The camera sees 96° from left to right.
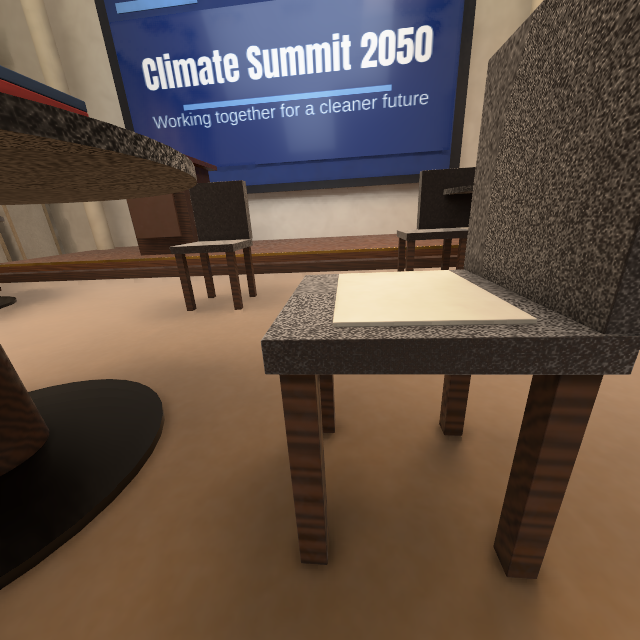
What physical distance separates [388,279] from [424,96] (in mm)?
5301

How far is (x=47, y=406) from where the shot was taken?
38.76 inches

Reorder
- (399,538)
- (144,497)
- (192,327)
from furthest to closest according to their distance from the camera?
(192,327)
(144,497)
(399,538)

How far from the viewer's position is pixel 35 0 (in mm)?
4174

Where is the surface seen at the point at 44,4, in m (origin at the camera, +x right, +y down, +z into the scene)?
(-4.140, -4.741, 4.308)

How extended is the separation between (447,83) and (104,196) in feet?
17.53

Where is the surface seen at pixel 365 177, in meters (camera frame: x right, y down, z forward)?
(0.781, -2.447, 4.923)

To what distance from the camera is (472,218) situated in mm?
660

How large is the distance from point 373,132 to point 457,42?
1588 mm

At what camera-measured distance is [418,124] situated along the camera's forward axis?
456.6cm

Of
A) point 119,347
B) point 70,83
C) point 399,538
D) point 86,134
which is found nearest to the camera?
point 86,134

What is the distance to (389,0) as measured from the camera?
408.8 cm

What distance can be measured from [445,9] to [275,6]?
2.45m

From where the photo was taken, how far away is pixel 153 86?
4.70 metres

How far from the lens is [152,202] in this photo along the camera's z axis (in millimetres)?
3555

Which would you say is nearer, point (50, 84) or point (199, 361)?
point (199, 361)

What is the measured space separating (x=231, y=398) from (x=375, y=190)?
505.6 centimetres

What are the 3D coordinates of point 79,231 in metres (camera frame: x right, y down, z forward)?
(-4.954, -1.823, 5.905)

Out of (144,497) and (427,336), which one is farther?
(144,497)

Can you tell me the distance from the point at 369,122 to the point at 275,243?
246.3 cm

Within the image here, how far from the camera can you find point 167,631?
0.45 metres

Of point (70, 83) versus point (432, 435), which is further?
point (70, 83)

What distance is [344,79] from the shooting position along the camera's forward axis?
4.45m
